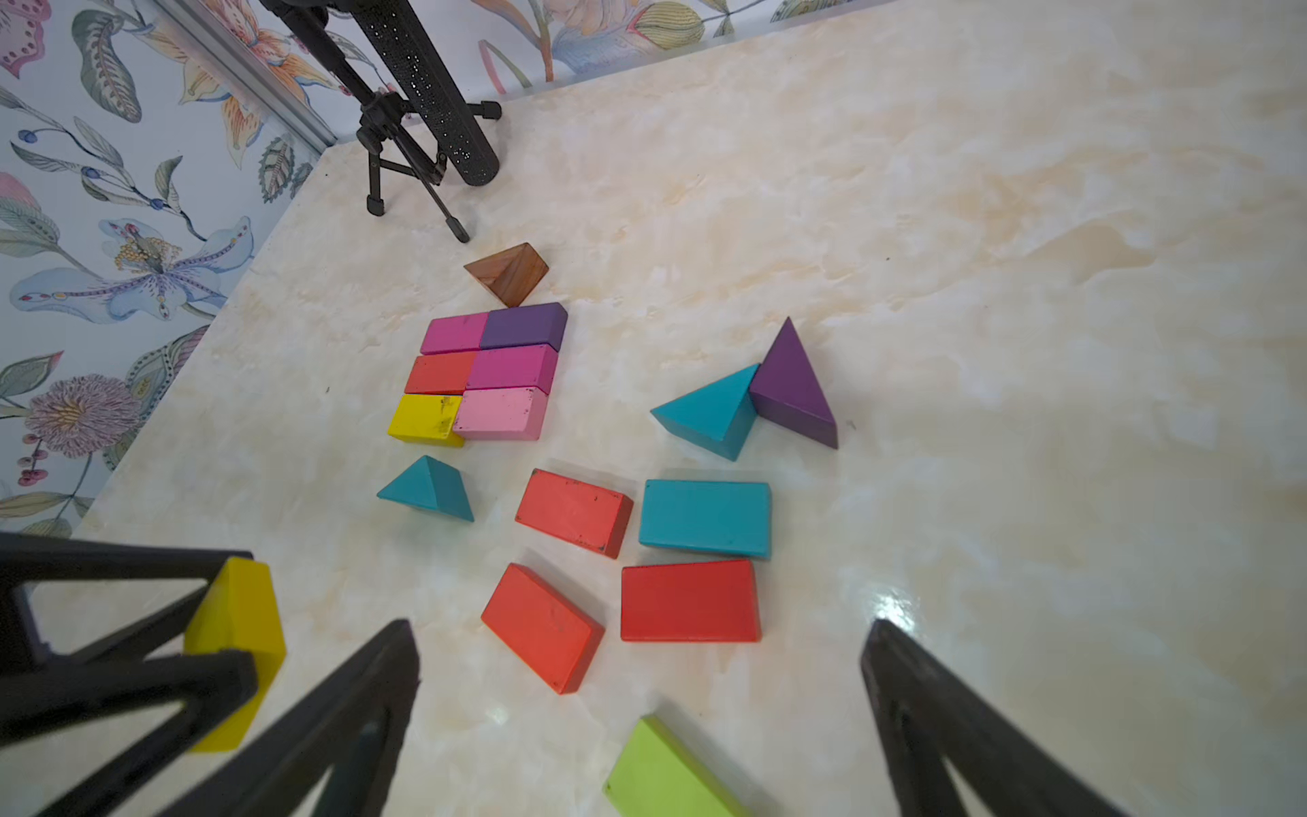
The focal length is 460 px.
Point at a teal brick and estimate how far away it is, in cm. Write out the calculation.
Pixel: (715, 517)
Edges: (641, 516), (770, 521)
Size in pixels = √((770 − 641)² + (521 − 516)²) = 129 px
Physical size ≈ 6.1 cm
Depth = focal length × physical size ÷ size in pixels = 460 × 6.1 ÷ 129 = 21.8 cm
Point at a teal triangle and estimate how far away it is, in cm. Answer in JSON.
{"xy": [710, 418], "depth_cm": 21.6}
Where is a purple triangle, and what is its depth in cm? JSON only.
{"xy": [787, 395], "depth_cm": 20.7}
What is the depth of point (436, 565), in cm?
28.0
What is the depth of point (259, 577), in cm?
16.3
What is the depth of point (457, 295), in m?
0.390
